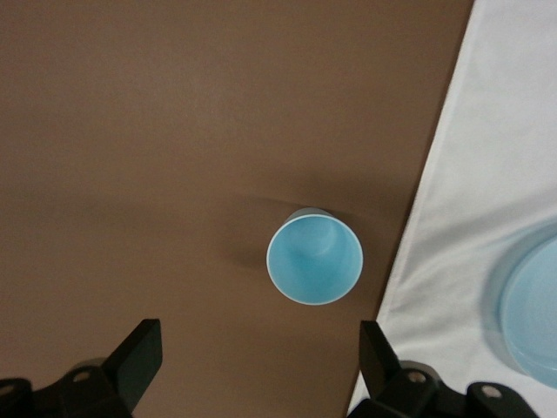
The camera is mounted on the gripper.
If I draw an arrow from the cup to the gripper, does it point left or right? left
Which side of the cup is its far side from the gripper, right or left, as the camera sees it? right
